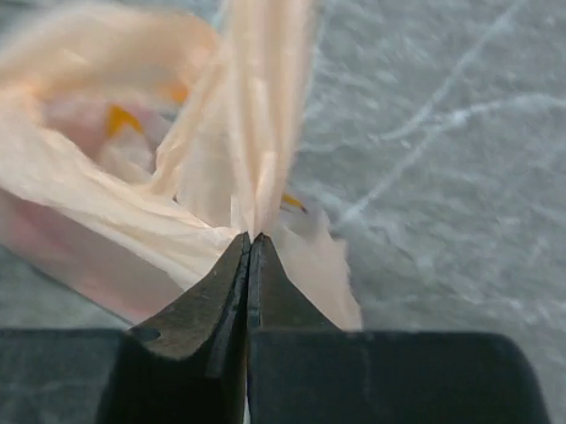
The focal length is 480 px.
Please report the distance between the lens and the point at (52, 1). Measure in millimeters. No need to be exact.
=> 536
distance from camera to the point at (528, 45) in millimeters? No need to be exact.
=> 448
Assess if the point at (419, 48) is at a larger distance from the camera than the point at (431, 257).
=> Yep
Say the depth of the point at (519, 50). Measure in millimeters. No need to be exact.
=> 447
What's the camera depth reading for the point at (505, 184) in millimeters? No need to be exact.
=> 401
